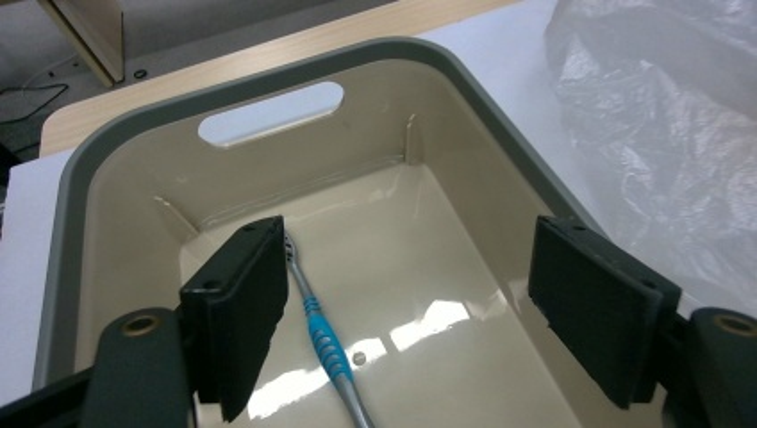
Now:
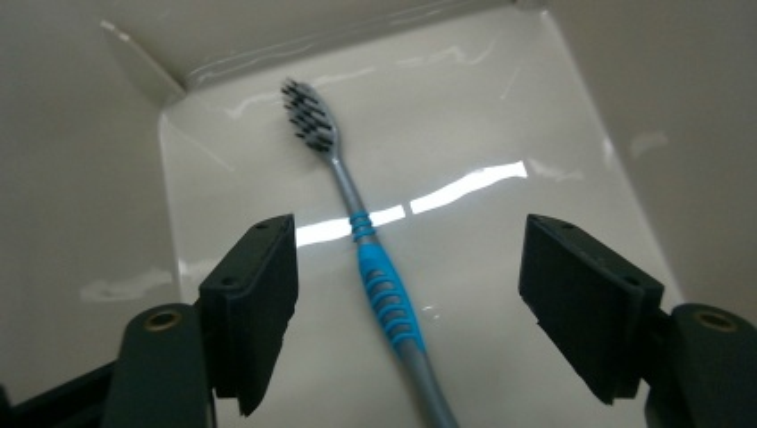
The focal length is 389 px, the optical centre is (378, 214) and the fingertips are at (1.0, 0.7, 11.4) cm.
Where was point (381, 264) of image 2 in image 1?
[323, 326]
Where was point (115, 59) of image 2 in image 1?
[159, 217]
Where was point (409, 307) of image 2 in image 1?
[342, 354]
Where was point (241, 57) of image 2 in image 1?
[234, 209]
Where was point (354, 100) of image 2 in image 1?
[305, 231]
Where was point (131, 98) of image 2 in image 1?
[165, 240]
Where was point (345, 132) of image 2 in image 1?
[300, 249]
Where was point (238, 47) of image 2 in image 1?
[232, 203]
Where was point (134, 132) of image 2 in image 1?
[165, 260]
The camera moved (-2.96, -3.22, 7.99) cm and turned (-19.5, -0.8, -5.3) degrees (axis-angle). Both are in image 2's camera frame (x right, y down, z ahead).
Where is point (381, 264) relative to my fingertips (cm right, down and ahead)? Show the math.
In image 1: (323, 326)
Lens distortion: small
Corrected for the turn = (323, 326) rotated by (19.5, 0.8, 5.3) degrees = (327, 186)
Shift in y = 186 - 264 = -78 px
Pixels from centre = 186 - 214 = -28 px
Depth = (focal length × move down - pixels from centre × move ahead) / shift = (389 × (-3.22) - (-28) × 7.99) / (-78) = (-1252.58 - (-223.72)) / (-78) = -1028.86 / (-78) = 13.2 cm
Right of the camera = (x - centre x) × depth / focal length = (381 - 378) × 13.2 / 389 = 0.1 cm
Down from the camera = (y - centre y) × depth / focal length = (264 - 214) × 13.2 / 389 = 1.7 cm
Offset = (right, down, depth) - fingertips = (0.1, 1.7, 13.2) - (1.0, 0.7, 11.4) = (-0.9, 1.0, 1.8) cm
Between the fingers? maybe
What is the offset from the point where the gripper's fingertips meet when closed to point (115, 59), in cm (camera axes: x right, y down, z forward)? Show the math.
In image 1: (159, 217)
Lens distortion: small
Corrected for the turn = (159, 217) rotated by (19.5, 0.8, 5.3) degrees = (159, 58)
Shift in x = 159 - 115 = 44 px
Pixels from centre = 159 - 378 = -219 px
Depth = (focal length × move right - pixels from centre × move ahead) / shift = (389 × (-2.96) - (-219) × 7.99) / 44 = (-1151.44 - (-1749.81)) / 44 = 598.37 / 44 = 13.6 cm
Right of the camera = (x - centre x) × depth / focal length = (115 - 378) × 13.6 / 389 = -9.2 cm
Down from the camera = (y - centre y) × depth / focal length = (59 - 214) × 13.6 / 389 = -5.4 cm
Offset = (right, down, depth) - fingertips = (-9.2, -5.4, 13.6) - (1.0, 0.7, 11.4) = (-10.2, -6.1, 2.2) cm
Between the fingers? no
